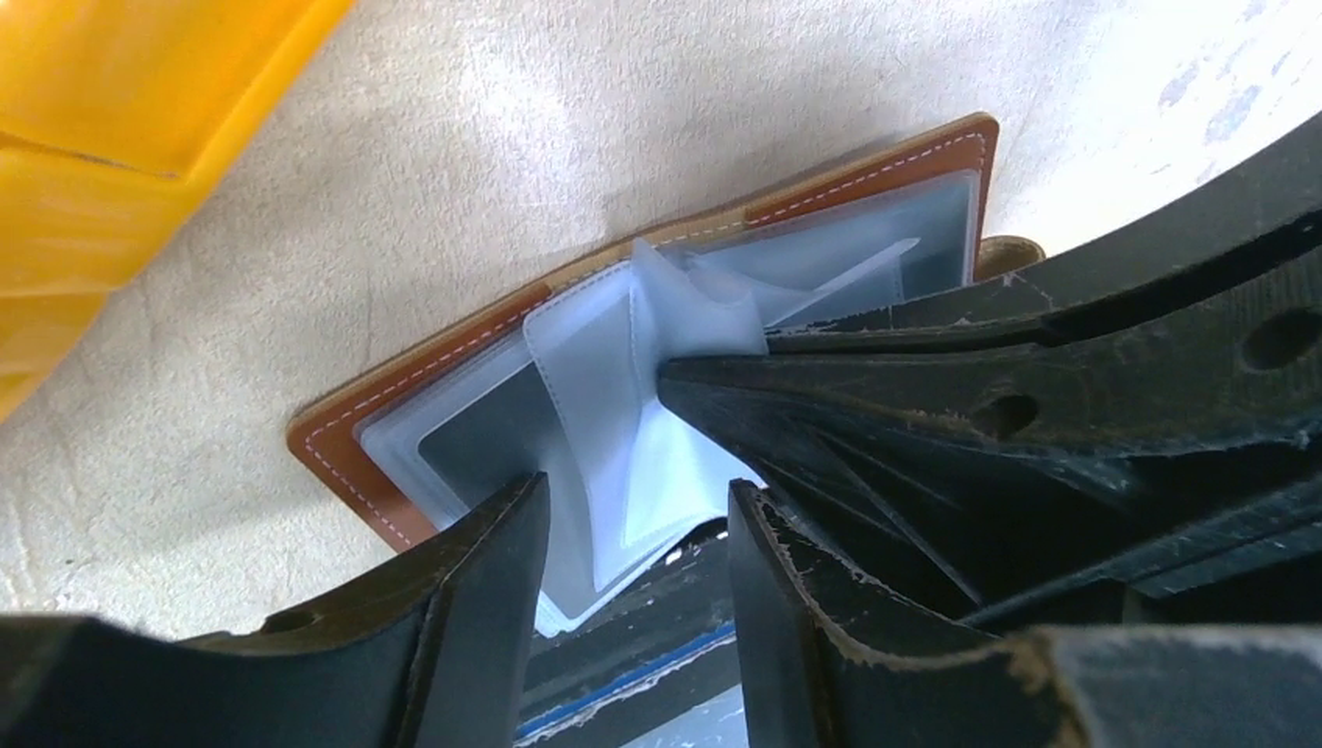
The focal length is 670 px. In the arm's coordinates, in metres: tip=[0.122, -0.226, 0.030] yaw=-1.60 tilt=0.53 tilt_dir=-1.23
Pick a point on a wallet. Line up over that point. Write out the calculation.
Wallet: at (516, 396)
Where the gripper would land: (608, 449)
Error right in the image ≈ -0.019 m
Error up in the image ≈ 0.022 m
Image right, in the arm's axes = (cos(yaw), sin(yaw)) = (cos(-1.60), sin(-1.60)) = (-0.029, -1.000)
Image up, in the arm's axes = (-sin(yaw), cos(yaw)) = (1.000, -0.029)
Move = error right * image right + error up * image up = -0.019 * (-0.029, -1.000) + 0.022 * (1.000, -0.029) = (0.023, 0.018) m
Target = tip + move = (0.122, -0.226) + (0.023, 0.018) = (0.145, -0.208) m
Distance to move = sqrt(0.023^2 + 0.018^2) = 0.029 m
Already lined up (within 0.02 m)? 0.029 >= 0.02, so no
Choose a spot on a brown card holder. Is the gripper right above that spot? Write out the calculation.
Brown card holder: at (951, 148)
Where the gripper would land: (608, 449)
Error right in the image ≈ 0.091 m
Error up in the image ≈ 0.058 m
Image right, in the arm's axes = (cos(yaw), sin(yaw)) = (cos(-1.60), sin(-1.60)) = (-0.029, -1.000)
Image up, in the arm's axes = (-sin(yaw), cos(yaw)) = (1.000, -0.029)
Move = error right * image right + error up * image up = 0.091 * (-0.029, -1.000) + 0.058 * (1.000, -0.029) = (0.055, -0.093) m
Target = tip + move = (0.122, -0.226) + (0.055, -0.093) = (0.177, -0.319) m
Distance to move = sqrt(0.055^2 + (-0.093)^2) = 0.108 m
Lined up (within 0.02 m)? 0.108 >= 0.02, so no
